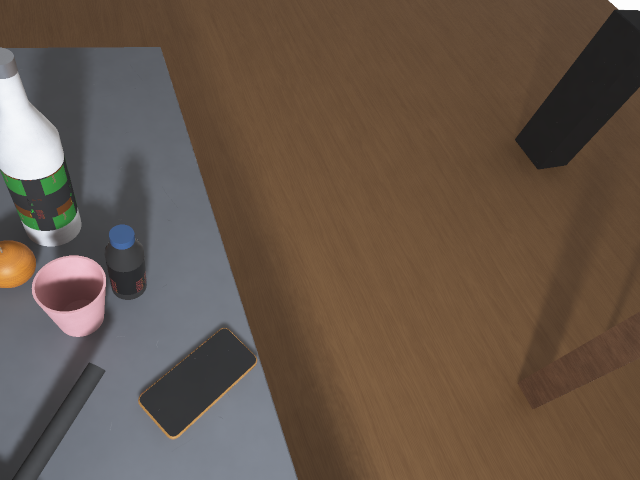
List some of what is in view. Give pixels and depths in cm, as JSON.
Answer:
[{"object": "phone", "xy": [197, 383], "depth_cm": 64.7}]

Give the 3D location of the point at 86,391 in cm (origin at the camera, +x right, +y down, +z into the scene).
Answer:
(-27.0, 17.5, 55.4)

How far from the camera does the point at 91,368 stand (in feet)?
1.845

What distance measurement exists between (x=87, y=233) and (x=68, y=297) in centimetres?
12.2

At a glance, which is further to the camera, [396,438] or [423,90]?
[423,90]

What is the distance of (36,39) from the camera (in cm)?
226.3

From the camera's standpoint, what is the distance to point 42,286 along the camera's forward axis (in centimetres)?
60.1

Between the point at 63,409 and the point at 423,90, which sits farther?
the point at 423,90

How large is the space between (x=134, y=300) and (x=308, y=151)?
1.671m

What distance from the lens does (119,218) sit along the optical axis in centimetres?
77.3

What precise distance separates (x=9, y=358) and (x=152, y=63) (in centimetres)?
65.3

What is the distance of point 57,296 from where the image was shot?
641 millimetres

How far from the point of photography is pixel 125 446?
59.1cm

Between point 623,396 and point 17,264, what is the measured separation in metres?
2.143

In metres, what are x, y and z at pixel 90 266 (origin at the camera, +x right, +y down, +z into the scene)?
(-0.299, 0.034, 0.624)

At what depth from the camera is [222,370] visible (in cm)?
66.5

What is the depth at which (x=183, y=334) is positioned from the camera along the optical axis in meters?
0.689

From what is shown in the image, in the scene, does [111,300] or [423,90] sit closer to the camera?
[111,300]
